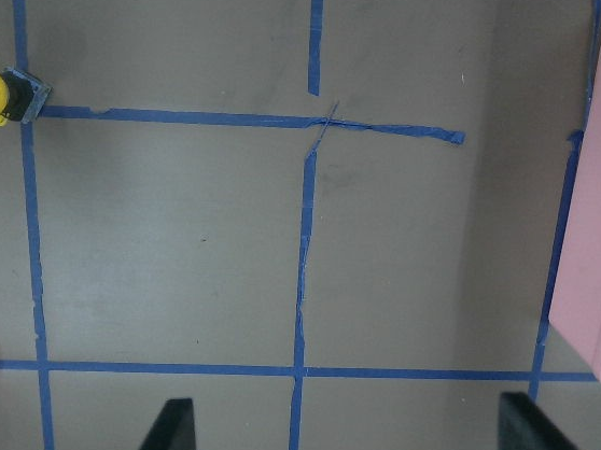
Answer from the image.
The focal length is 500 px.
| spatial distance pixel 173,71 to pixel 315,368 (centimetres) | 29.9 |
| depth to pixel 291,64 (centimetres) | 41.9 |
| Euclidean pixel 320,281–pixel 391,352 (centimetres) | 10.1 |
